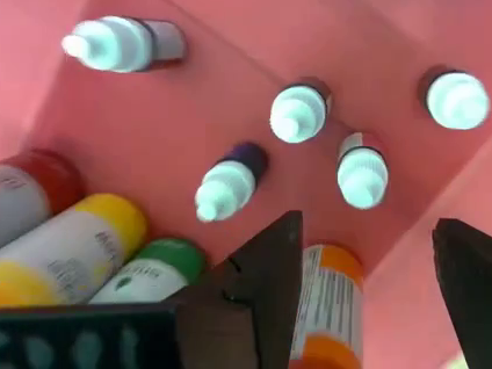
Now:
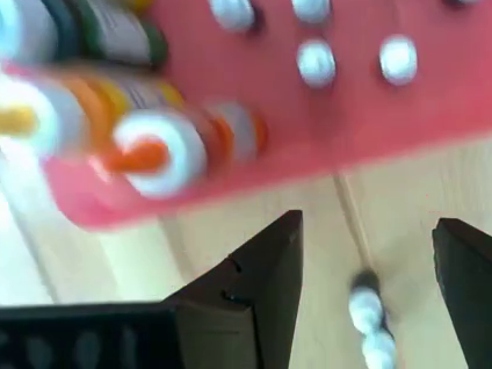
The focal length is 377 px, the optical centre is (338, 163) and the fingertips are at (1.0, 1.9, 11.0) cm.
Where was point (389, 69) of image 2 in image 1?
[451, 124]
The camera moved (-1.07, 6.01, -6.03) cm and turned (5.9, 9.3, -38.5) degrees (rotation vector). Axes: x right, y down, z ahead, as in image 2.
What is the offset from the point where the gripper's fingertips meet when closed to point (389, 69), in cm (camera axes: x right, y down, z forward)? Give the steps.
Same point in image 1: (451, 124)
Lens distortion: small
With the camera's turn undone = (451, 124) rotated by (-5.9, -9.3, 38.5) degrees = (379, 218)
Parallax in y = 218 - 69 = 149 px
Pixels from centre = 218 - 163 = 55 px
Depth = (focal length * move down - pixels from centre * move ahead) / parallax = (377 * 6.01 - 55 * (-6.03)) / 149 = (2265.77 - (-331.65)) / 149 = 2597.42 / 149 = 17.4 cm
Right of the camera = (x - centre x) * depth / focal length = (389 - 338) * 17.4 / 377 = 2.4 cm
Down from the camera = (y - centre y) * depth / focal length = (69 - 163) * 17.4 / 377 = -4.3 cm
Offset = (right, down, depth) - fingertips = (2.4, -4.3, 17.4) - (1.0, 1.9, 11.0) = (1.4, -6.2, 6.4) cm
Is that point where the fingertips would close? no
